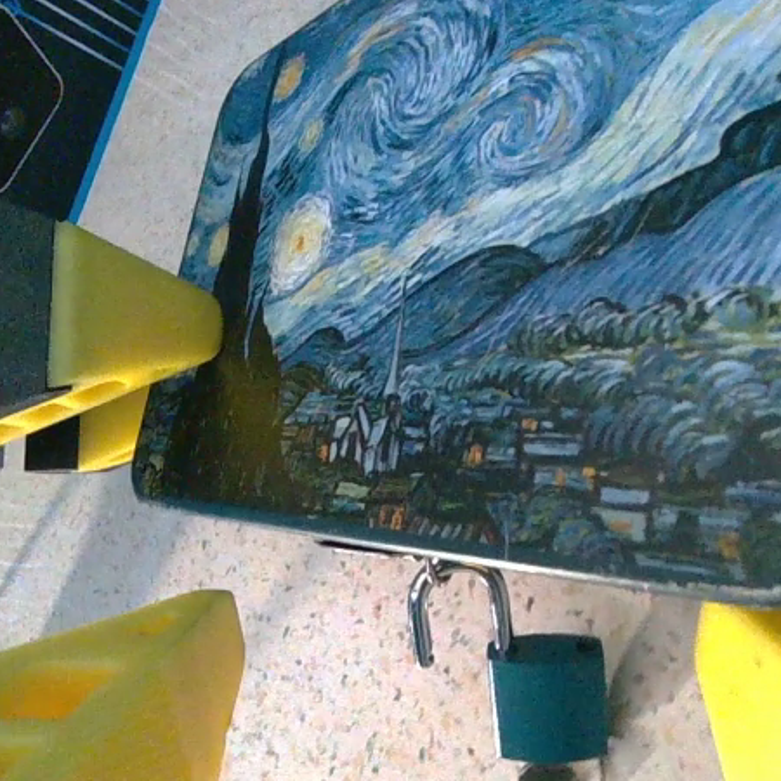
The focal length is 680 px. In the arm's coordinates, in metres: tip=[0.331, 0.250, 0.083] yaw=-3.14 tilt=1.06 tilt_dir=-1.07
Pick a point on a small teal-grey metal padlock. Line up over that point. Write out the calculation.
Small teal-grey metal padlock: at (547, 698)
Where the gripper would land: (467, 623)
Offset right in the picture ≈ -0.023 m (measured parallel to the ground, though from here the point appears right of the landing spot)
Offset up in the picture ≈ -0.012 m
Picture right, in the arm's axes = (cos(yaw), sin(yaw)) = (cos(-3.14), sin(-3.14)) = (-1.000, -0.002)
Picture up, in the arm's axes = (-sin(yaw), cos(yaw)) = (0.002, -1.000)
Move = offset right × picture right + offset up × picture up = -0.023 × (-1.000, -0.002) + (-0.012) × (0.002, -1.000) = (0.023, 0.012) m
New position = tip + move = (0.331, 0.250) + (0.023, 0.012) = (0.354, 0.262) m
Length of the move = √(0.023² + 0.012²) = 0.026 m
Already lined up (within 0.02 m)? 0.026 ≥ 0.02, so no
